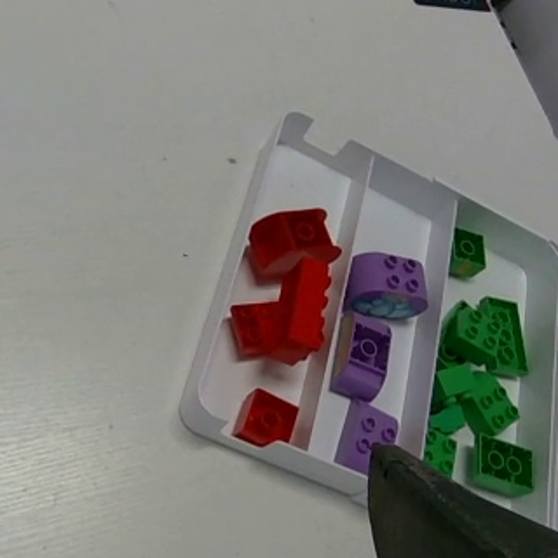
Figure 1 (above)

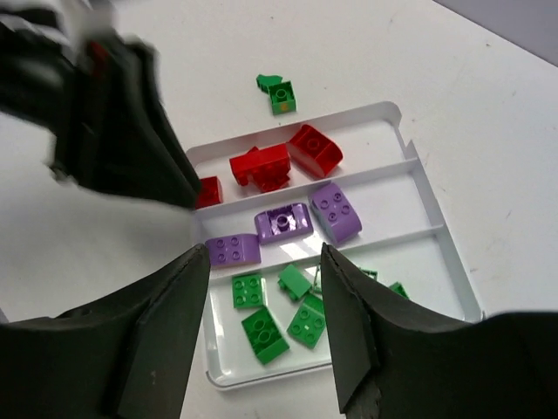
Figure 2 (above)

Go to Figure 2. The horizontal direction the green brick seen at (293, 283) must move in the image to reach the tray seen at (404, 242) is right.
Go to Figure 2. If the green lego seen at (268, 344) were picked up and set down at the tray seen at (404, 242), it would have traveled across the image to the right.
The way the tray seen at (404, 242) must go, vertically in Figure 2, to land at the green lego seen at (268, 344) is down.
